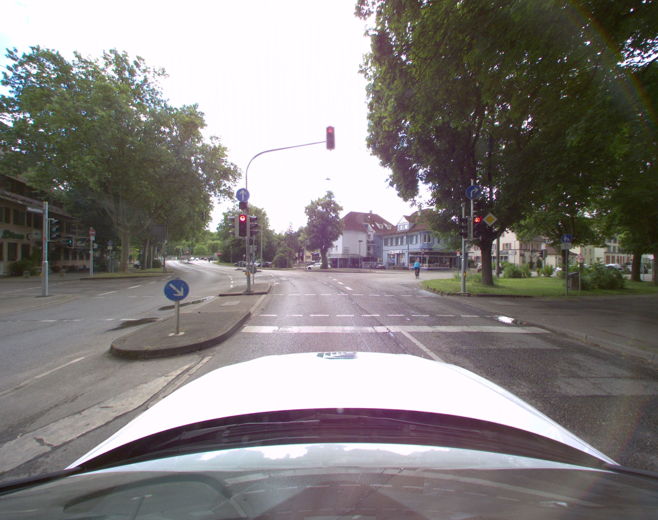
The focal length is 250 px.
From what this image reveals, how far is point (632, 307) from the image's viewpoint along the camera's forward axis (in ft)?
29.1

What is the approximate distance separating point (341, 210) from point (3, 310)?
31.1 meters

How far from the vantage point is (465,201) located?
13.7 metres

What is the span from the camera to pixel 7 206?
20938 mm

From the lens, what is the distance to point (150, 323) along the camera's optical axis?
6.27 metres

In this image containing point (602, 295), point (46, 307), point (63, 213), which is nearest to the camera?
point (46, 307)

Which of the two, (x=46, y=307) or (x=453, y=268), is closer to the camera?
(x=46, y=307)

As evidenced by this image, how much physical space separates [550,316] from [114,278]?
90.6ft

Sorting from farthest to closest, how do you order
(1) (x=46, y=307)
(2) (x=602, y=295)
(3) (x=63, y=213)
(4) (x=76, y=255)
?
(4) (x=76, y=255)
(3) (x=63, y=213)
(2) (x=602, y=295)
(1) (x=46, y=307)

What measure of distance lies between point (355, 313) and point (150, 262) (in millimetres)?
44003

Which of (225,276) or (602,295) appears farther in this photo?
(225,276)

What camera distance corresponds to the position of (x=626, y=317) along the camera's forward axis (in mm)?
6811

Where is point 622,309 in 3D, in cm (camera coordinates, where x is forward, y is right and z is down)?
(812, 951, 165)

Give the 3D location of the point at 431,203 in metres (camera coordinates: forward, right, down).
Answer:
(17.00, 6.73, -3.72)

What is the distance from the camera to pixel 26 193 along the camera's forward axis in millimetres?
24127

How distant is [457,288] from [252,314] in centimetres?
1062

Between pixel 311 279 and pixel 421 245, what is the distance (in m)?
31.3

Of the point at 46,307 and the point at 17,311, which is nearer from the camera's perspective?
the point at 17,311

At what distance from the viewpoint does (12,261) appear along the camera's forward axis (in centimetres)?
2143

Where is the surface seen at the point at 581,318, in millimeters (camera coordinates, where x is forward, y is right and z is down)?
(6499, 6556, 1554)

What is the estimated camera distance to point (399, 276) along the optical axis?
26255 mm

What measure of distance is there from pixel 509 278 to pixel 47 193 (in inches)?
1761

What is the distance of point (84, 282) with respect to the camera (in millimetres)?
18004
